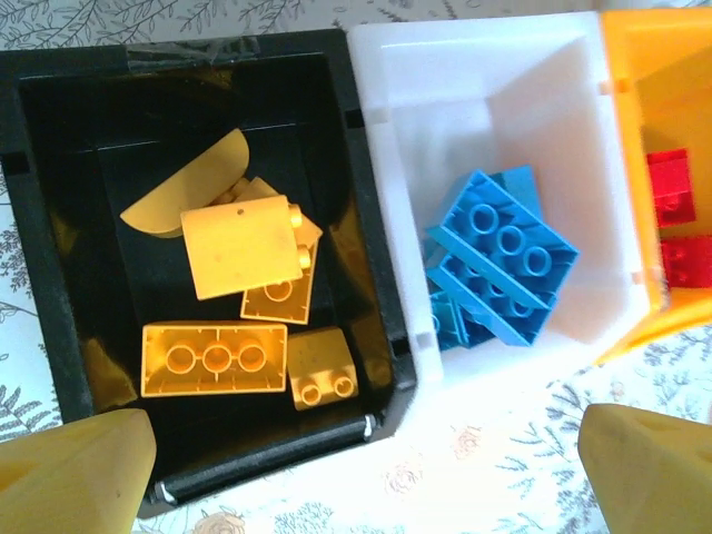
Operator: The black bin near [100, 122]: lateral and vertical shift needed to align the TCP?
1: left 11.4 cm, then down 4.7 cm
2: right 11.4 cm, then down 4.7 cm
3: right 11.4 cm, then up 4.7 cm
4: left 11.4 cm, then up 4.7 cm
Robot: 4
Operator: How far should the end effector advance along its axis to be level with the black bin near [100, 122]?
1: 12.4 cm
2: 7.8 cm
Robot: 1
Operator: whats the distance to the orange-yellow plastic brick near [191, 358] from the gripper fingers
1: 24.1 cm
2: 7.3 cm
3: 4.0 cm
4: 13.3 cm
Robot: 4
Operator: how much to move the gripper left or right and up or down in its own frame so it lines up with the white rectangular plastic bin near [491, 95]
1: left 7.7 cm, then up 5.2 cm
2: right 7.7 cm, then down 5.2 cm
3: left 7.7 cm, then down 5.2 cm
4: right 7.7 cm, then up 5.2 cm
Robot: 4
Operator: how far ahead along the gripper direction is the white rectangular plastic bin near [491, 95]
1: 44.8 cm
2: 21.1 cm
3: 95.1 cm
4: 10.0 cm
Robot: 2
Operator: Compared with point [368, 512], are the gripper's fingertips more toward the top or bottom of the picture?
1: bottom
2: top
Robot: 2
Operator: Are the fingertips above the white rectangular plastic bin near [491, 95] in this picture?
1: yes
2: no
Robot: 2
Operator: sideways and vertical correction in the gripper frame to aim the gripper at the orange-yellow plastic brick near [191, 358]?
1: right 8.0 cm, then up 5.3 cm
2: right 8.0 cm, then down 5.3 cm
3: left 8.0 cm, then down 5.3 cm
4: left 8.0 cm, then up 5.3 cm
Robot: 3
